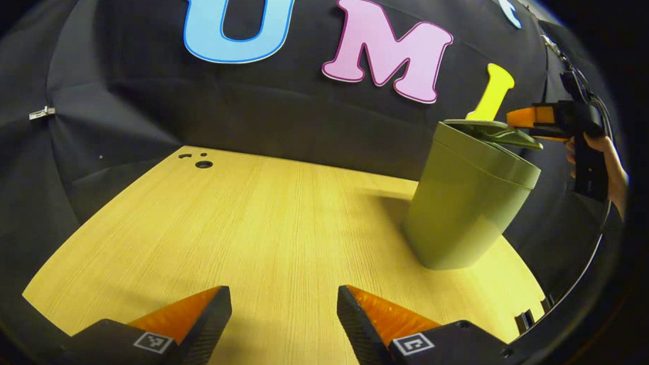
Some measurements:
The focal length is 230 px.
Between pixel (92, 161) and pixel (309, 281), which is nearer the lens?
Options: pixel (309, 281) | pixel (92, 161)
pixel (309, 281)
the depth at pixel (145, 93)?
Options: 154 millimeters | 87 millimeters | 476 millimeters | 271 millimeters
476 millimeters
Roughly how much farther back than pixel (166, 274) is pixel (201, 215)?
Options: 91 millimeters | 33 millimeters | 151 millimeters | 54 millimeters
151 millimeters
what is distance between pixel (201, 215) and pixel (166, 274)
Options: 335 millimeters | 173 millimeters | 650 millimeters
173 millimeters
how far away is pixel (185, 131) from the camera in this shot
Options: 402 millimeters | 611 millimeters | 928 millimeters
611 millimeters
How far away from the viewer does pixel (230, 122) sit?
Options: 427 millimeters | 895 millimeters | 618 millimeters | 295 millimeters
618 millimeters
